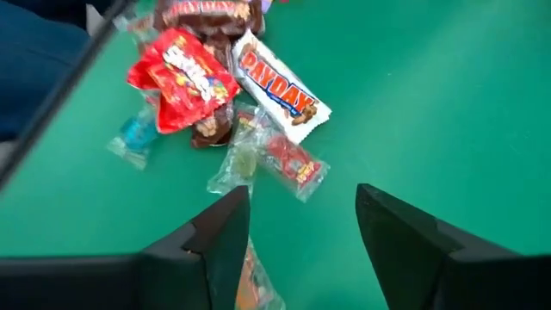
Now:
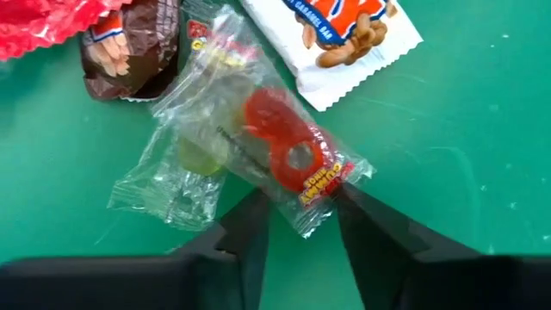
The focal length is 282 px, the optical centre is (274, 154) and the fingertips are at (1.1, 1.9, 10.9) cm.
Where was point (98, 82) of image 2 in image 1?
[197, 140]
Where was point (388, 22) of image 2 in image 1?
[317, 106]
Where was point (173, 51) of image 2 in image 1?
[232, 124]
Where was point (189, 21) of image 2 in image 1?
[237, 112]
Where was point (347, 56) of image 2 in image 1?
[303, 120]
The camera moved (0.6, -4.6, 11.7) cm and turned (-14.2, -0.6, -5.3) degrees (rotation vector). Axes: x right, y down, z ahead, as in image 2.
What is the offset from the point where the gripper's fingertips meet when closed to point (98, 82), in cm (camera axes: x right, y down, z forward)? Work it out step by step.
Same point in image 1: (197, 140)
Lens distortion: small
Corrected for the turn = (197, 140) rotated by (14.2, 0.6, 5.3) degrees = (202, 60)
Disparity in x = 202 - 98 = 104 px
Pixels from centre = 202 - 274 = -72 px
Depth = (focal length * move right - pixels from centre * move ahead) / disparity = (282 * 0.6 - (-72) * 11.7) / 104 = (169.2 - (-842.4)) / 104 = 1011.6 / 104 = 9.7 cm
Right of the camera = (x - centre x) * depth / focal length = (98 - 274) * 9.7 / 282 = -6.1 cm
Down from the camera = (y - centre y) * depth / focal length = (82 - 154) * 9.7 / 282 = -2.5 cm
Offset = (right, down, depth) - fingertips = (-6.1, -2.5, 9.7) - (1.1, 1.9, 10.9) = (-7.2, -4.4, -1.2) cm
Between the fingers? no
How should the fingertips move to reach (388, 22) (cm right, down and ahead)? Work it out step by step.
Same point in image 1: (317, 106)
Lens distortion: small
Corrected for the turn = (317, 106) rotated by (14.2, 0.6, 5.3) degrees = (331, 34)
Disparity in x = 331 - 388 = -57 px
Pixels from centre = 331 - 274 = 57 px
Depth = (focal length * move right - pixels from centre * move ahead) / disparity = (282 * 0.6 - 57 * 11.7) / (-57) = (169.2 - 666.9) / (-57) = -497.7 / (-57) = 8.7 cm
Right of the camera = (x - centre x) * depth / focal length = (388 - 274) * 8.7 / 282 = 3.5 cm
Down from the camera = (y - centre y) * depth / focal length = (22 - 154) * 8.7 / 282 = -4.1 cm
Offset = (right, down, depth) - fingertips = (3.5, -4.1, 8.7) - (1.1, 1.9, 10.9) = (2.4, -6.0, -2.2) cm
Between the fingers? no
